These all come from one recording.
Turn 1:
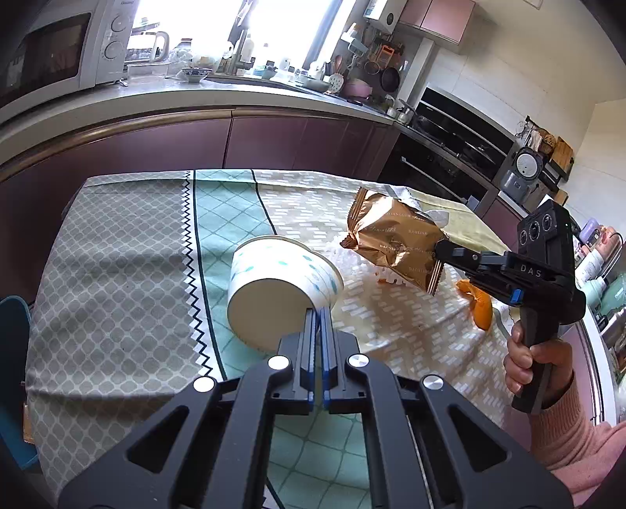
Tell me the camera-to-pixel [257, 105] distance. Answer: 0.567 m from the camera.
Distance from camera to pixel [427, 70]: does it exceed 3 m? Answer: No.
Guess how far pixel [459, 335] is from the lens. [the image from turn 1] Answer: Its depth is about 0.240 m.
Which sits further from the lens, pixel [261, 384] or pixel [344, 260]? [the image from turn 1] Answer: pixel [344, 260]
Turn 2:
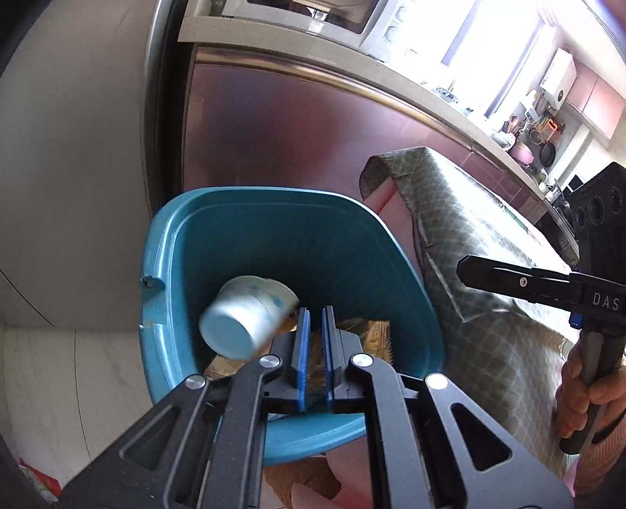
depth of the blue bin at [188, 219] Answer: 0.163 m, roughly.
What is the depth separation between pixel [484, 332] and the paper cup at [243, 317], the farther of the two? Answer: Roughly 0.073 m.
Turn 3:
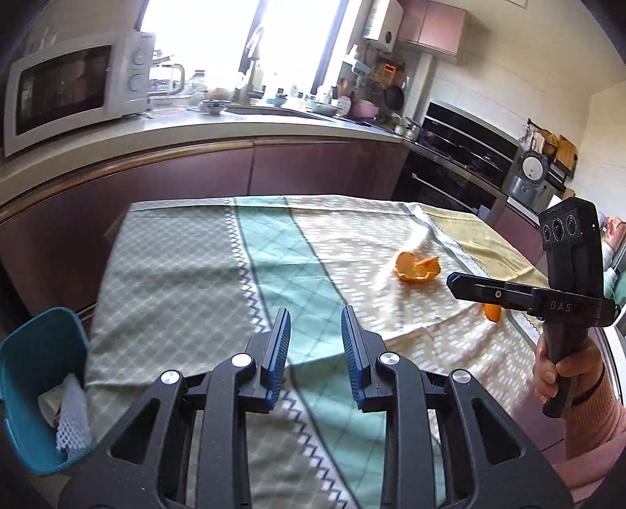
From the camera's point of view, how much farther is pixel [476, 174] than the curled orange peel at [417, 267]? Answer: Around 1.149 m deeper.
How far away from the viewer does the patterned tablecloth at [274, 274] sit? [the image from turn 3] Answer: About 0.257 m.
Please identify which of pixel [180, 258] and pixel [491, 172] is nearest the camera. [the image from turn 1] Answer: Pixel [180, 258] is the nearer one.
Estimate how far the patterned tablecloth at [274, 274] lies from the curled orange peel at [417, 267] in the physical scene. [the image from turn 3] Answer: Straight line: 0.200 m.
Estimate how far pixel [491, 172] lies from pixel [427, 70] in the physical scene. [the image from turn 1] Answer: About 1.113 m.
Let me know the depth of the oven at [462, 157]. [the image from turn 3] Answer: The camera is 1.517 m from the oven at [462, 157].
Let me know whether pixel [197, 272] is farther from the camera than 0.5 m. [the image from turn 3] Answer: No.
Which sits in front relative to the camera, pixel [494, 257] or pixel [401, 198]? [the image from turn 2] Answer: Pixel [494, 257] sits closer.
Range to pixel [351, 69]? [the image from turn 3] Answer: 1.453 m, roughly.
